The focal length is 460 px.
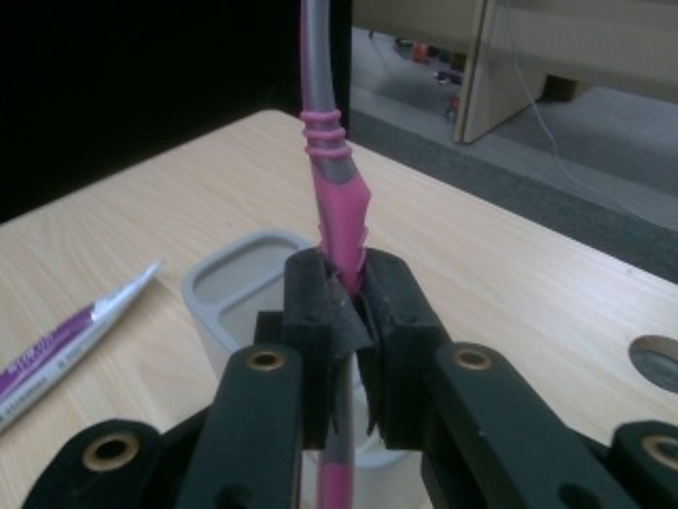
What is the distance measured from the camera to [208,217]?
1.533 ft

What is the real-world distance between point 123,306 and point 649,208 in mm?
1659

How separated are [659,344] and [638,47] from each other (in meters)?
1.319

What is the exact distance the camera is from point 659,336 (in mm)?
364

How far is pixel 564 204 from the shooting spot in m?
1.550

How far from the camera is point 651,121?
6.346 feet

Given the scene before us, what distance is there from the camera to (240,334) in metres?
0.240

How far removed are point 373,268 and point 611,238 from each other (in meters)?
1.557

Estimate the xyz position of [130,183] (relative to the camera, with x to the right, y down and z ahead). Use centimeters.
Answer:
(-24.1, -8.2, 51.2)

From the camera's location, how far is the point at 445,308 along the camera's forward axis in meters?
0.381

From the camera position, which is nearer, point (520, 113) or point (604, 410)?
point (604, 410)

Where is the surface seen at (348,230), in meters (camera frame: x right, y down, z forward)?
(0.002, -0.005, 0.095)

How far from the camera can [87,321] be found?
335 millimetres

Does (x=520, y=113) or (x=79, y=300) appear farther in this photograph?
(x=520, y=113)

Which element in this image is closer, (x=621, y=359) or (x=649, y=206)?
(x=621, y=359)

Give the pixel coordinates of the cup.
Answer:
(242, 289)

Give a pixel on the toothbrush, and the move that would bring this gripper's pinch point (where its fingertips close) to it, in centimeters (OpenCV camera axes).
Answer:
[337, 217], offset (0.1, -1.4, -1.8)

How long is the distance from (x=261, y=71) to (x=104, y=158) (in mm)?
408

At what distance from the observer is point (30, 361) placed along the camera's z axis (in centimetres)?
30.9
